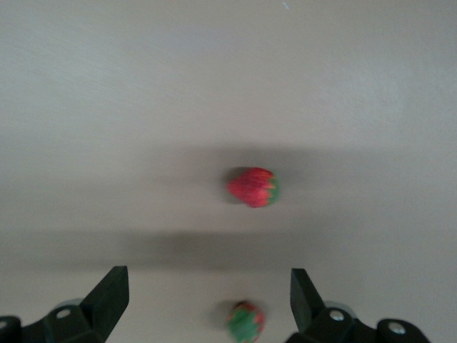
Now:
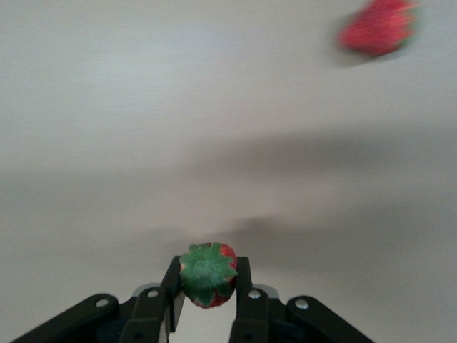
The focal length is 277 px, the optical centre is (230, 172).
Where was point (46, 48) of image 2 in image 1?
out of view
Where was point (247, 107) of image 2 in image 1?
[149, 221]
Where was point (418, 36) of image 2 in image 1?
[285, 191]
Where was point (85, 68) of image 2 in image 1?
[2, 165]
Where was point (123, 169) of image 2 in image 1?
[27, 256]
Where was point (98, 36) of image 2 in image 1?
[21, 141]
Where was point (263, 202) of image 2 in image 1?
[152, 295]
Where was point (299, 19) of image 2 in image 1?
[200, 163]
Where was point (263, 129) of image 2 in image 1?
[160, 239]
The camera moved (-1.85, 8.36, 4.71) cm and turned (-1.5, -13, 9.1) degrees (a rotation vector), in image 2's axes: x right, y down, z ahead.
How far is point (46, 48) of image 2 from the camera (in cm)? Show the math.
Same point in image 1: out of view, so can't triangulate
Estimated depth ≈ 18.8 cm
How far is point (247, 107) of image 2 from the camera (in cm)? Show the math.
Same point in image 1: (149, 221)
Lens distortion: small
With the camera's turn undone = (149, 221) rotated by (1.5, 13, -9.1) degrees = (222, 219)
Shift in y = 219 - 107 = 112 px
Pixels from centre = 219 - 172 = 47 px
Depth = (focal length × move down - pixels from centre × move ahead) / shift = (277 × 8.36 - 47 × 4.71) / 112 = (2315.72 - 221.37) / 112 = 2094.35 / 112 = 18.7 cm
